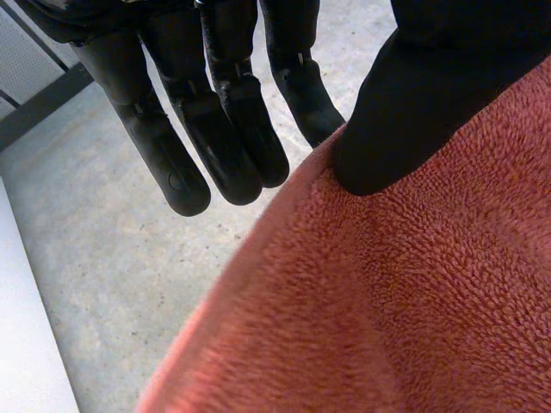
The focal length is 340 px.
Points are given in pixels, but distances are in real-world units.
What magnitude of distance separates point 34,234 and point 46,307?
23.9 cm

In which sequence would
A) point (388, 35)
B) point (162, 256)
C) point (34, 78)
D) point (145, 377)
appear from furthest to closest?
point (34, 78)
point (388, 35)
point (162, 256)
point (145, 377)

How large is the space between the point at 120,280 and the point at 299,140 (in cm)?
50.6

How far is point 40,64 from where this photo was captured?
1091mm

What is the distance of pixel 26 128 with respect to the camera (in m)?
1.143

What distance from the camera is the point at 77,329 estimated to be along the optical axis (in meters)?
0.707

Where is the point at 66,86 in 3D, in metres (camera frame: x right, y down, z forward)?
(-0.719, -0.423, 1.149)

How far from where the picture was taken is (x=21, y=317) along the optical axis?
67.2 centimetres

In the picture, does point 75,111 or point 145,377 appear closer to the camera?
point 145,377

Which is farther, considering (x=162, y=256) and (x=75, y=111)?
(x=75, y=111)

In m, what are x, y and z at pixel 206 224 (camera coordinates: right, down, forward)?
(-0.154, 0.032, 0.744)

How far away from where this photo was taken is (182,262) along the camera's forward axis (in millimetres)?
711

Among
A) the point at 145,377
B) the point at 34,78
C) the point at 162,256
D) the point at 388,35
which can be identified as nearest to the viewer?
the point at 145,377

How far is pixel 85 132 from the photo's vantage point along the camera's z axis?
3.453 ft

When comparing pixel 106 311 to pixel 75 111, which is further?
pixel 75 111

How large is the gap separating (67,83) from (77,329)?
34.08 inches

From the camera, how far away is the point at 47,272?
0.811m

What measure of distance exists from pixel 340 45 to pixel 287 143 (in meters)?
0.349

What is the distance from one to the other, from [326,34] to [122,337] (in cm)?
91.8

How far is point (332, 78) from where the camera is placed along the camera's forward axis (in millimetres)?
858

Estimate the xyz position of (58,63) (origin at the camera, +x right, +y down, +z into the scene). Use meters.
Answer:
(-0.728, -0.488, 1.117)

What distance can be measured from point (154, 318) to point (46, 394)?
0.208m

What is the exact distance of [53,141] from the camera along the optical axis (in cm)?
107.8
